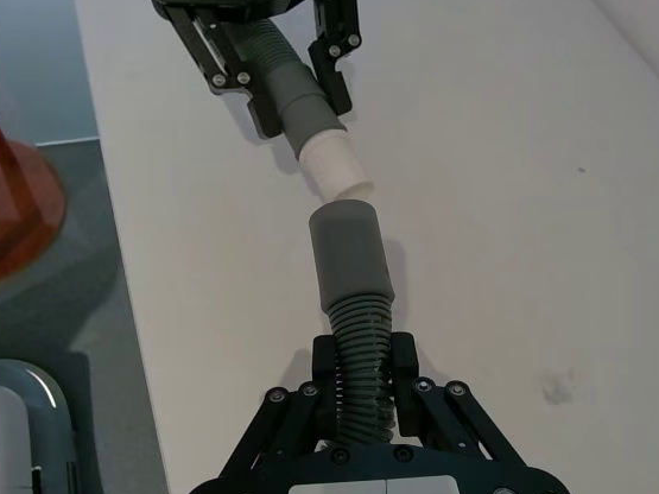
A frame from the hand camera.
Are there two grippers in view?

Yes, there are two.

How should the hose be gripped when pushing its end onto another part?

Hold it firmly near the stiff end so that the flexible part doesn't bend, but don't crush it.

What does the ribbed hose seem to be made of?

It seems to be made of flexible plastic.

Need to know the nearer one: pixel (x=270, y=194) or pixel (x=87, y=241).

Pixel (x=270, y=194).

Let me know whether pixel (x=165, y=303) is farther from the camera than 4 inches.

Yes.

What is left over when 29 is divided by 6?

The remainder is 5, because 6 times 4 is 24.

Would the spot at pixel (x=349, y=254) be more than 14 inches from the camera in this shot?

No.

